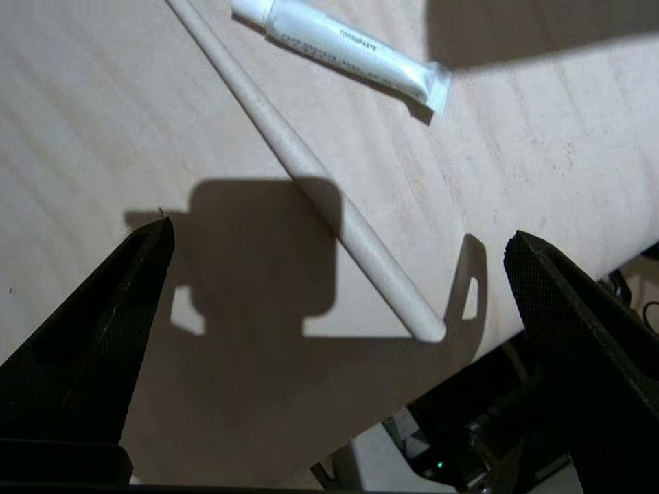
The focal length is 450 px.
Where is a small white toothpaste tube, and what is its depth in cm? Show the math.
Location: (296, 25)
Edge pixels: (332, 65), (350, 27)
Size in pixels = √((350 - 332)² + (65 - 27)²) = 42 px
Physical size ≈ 1.2 cm
Distance from the camera = focal length × physical size / size in pixels = 450 × 1.2 / 42 = 12.9 cm
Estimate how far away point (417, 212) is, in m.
0.147
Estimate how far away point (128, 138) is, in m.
0.136
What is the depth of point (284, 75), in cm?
13.9
